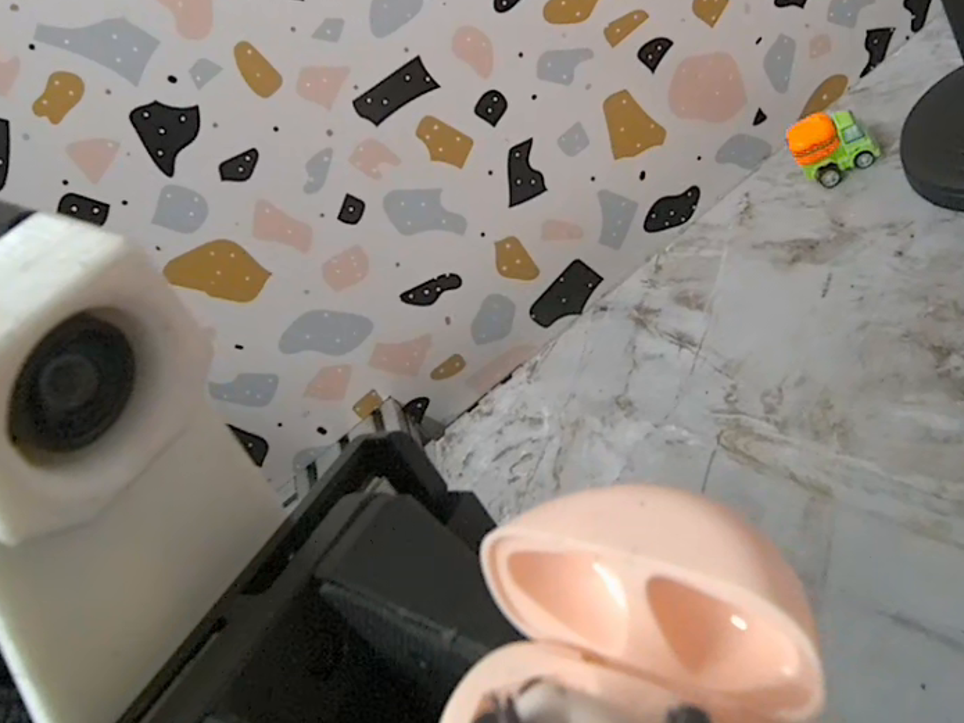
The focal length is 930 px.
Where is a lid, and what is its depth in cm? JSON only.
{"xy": [634, 572], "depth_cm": 11.4}
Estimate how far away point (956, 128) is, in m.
0.532
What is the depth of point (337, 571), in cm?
15.9
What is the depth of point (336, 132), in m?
0.605
